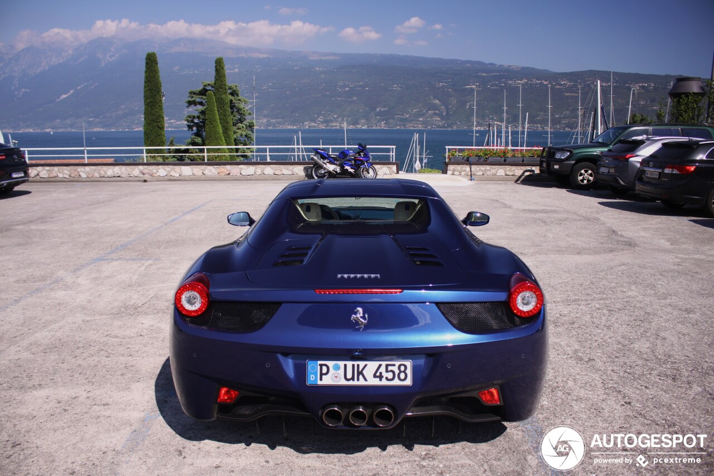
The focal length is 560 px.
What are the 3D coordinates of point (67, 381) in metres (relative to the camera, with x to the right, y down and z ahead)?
(-1.91, 0.95, 3.71)

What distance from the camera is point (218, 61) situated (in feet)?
123

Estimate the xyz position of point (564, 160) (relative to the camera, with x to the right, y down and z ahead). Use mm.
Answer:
(6314, -2346, 17125)

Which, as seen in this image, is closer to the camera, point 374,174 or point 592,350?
point 592,350

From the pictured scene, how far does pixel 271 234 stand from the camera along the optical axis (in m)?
3.44

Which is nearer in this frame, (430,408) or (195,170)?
(430,408)

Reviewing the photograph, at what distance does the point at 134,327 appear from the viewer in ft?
15.9

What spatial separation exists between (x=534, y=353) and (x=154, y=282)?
485 cm

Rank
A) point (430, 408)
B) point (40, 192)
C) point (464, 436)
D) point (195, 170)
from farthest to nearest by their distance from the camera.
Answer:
point (195, 170) > point (40, 192) > point (464, 436) > point (430, 408)

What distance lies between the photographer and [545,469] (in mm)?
2721

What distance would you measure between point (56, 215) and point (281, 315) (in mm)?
10860

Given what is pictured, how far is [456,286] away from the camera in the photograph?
2607mm

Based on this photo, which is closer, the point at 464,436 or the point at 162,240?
the point at 464,436

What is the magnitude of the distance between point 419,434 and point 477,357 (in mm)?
778

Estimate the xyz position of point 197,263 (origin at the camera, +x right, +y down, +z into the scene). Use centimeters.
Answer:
(-91, 15, 321)

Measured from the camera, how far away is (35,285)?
6.21 metres

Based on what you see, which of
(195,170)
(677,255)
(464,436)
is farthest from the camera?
(195,170)

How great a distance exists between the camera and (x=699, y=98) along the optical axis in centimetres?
2452

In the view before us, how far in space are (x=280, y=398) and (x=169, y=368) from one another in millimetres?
1733

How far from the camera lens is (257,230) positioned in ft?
11.8

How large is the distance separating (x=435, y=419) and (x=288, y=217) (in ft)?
5.07

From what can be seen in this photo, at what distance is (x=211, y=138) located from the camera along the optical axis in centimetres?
3444

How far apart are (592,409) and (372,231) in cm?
167
